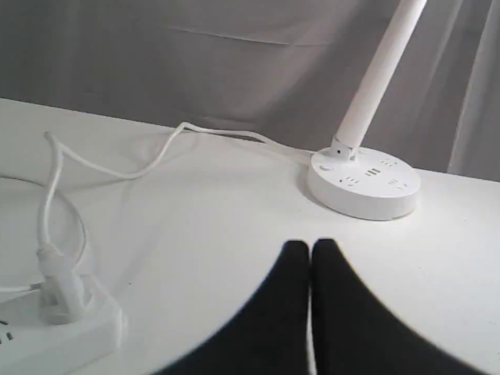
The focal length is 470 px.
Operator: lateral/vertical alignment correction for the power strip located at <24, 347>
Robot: Left by 17.5 centimetres and down by 14.1 centimetres
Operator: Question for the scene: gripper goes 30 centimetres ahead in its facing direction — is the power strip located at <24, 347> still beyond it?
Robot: No
